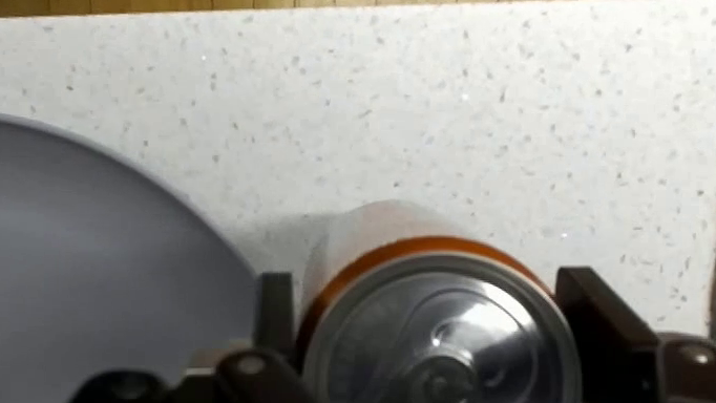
Q1. How far does the spot at (268, 153) sit from the lid near (438, 385)? Spell it out.
A1. Six inches

Q2. From this vantage point, how far off is the spot at (424, 100)? Spell it out.
A2. Eleven inches

Q3. Would you say the spot at (233, 219) or the lid near (438, 385) is farther from the camera?
A3. The spot at (233, 219)

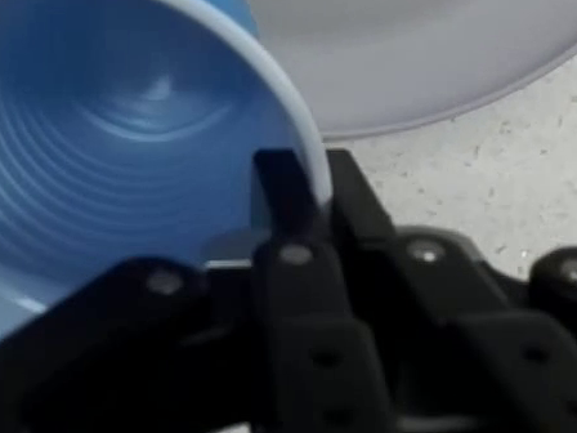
Q4. How far does the spot at (387, 181) sit from the spot at (303, 193)? Spell it out.
A4. Eight inches

Q5. From this vantage point, how far off is the spot at (387, 181)? Spell it out.
A5. Fourteen inches

Q6. Would you say the spot at (403, 242) or the spot at (313, 347) is farther from the camera?
A6. The spot at (403, 242)

